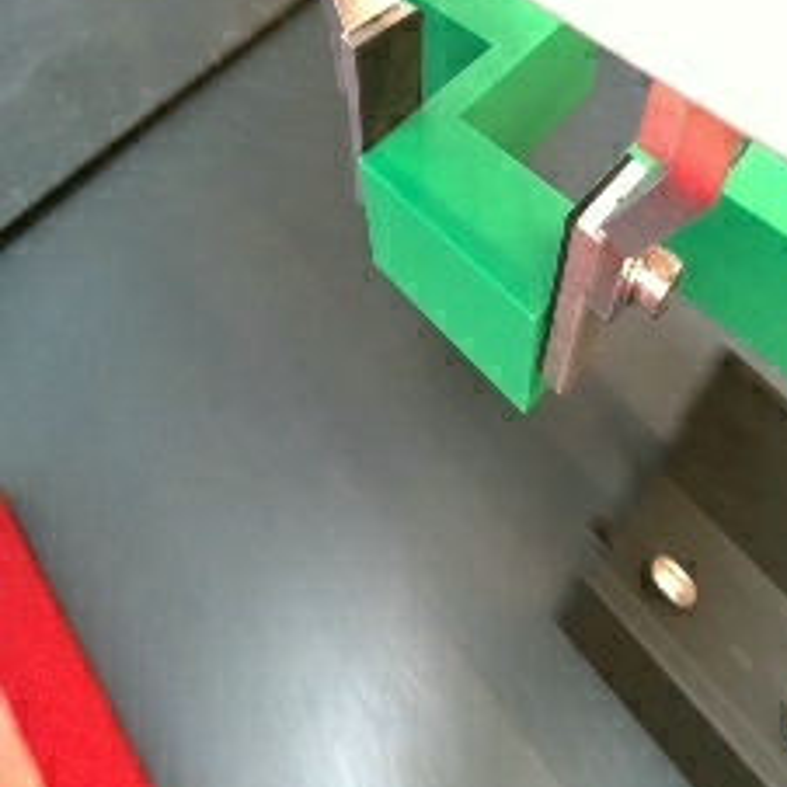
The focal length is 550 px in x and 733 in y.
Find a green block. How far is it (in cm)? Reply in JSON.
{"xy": [468, 235], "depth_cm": 14.1}
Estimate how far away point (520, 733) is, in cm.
17.7
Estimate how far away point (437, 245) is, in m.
0.146
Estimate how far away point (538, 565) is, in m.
0.197
